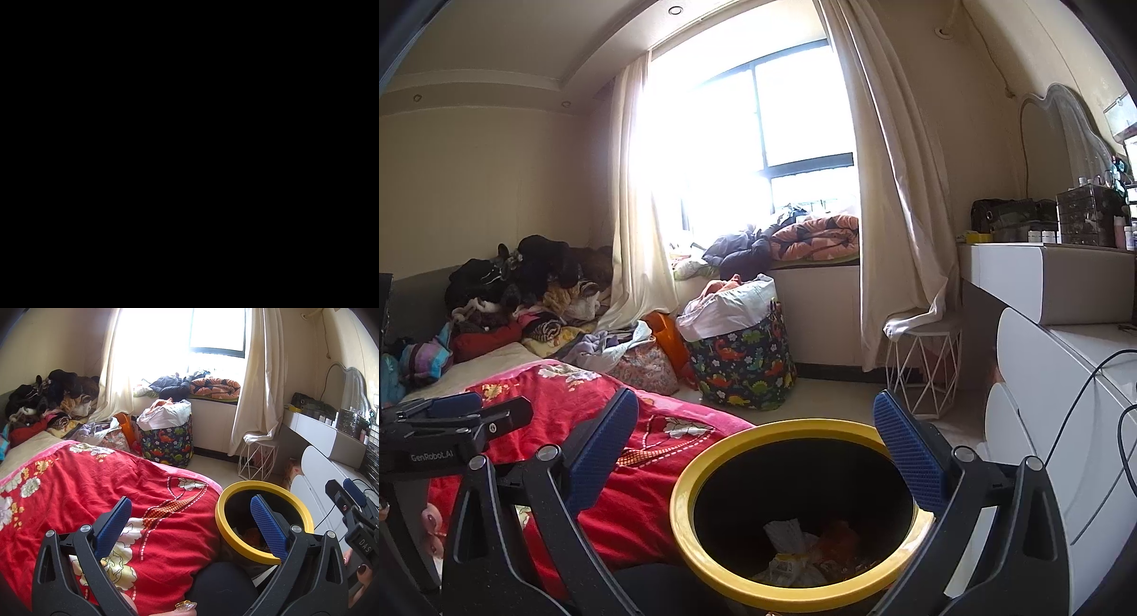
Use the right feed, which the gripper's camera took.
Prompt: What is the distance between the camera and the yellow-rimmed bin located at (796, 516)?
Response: 37.5 centimeters

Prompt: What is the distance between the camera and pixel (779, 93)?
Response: 201.6 centimeters

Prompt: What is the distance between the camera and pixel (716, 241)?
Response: 192.5 centimeters

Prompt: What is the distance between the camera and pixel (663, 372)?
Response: 164.3 centimeters

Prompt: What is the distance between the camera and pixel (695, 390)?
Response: 169.6 centimeters

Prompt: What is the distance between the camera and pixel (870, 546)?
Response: 28.4 centimeters

